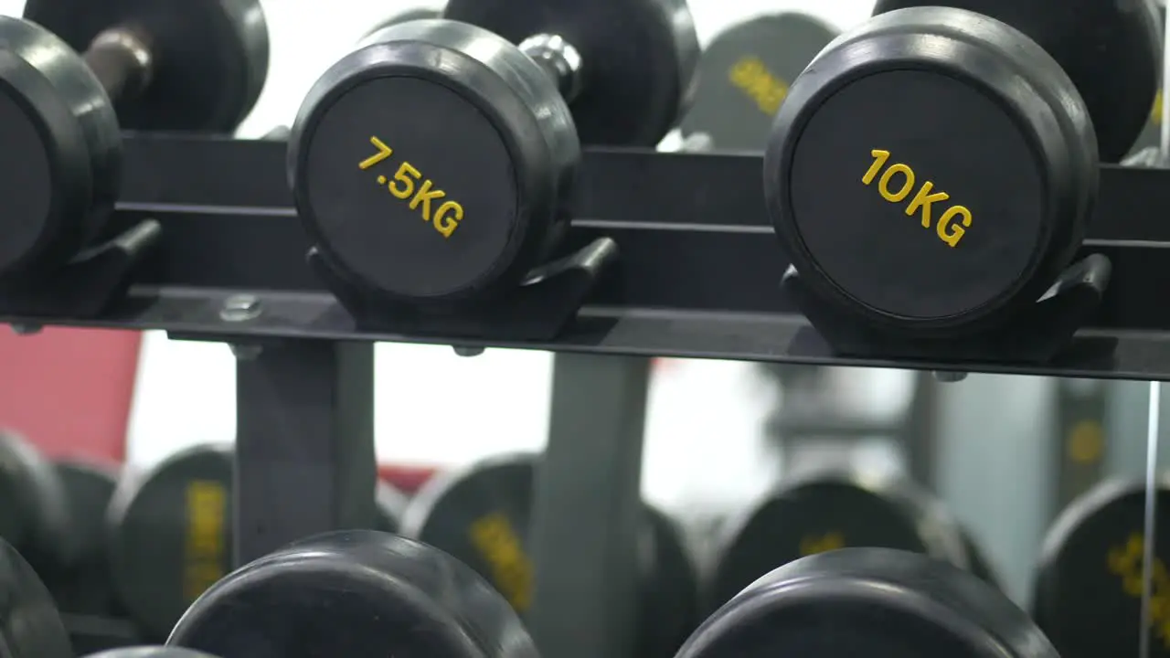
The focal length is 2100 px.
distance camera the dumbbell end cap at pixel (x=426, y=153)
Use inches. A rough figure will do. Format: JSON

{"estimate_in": 37}

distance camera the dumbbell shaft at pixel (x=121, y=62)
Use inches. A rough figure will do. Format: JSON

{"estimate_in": 44}

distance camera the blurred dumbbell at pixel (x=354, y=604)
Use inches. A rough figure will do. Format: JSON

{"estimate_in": 37}

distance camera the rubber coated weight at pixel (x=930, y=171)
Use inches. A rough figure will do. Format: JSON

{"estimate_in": 35}

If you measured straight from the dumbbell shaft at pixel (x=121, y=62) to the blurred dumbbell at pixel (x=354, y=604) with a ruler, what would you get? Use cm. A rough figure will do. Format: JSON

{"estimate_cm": 36}

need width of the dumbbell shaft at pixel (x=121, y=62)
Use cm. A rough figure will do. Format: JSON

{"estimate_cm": 3}

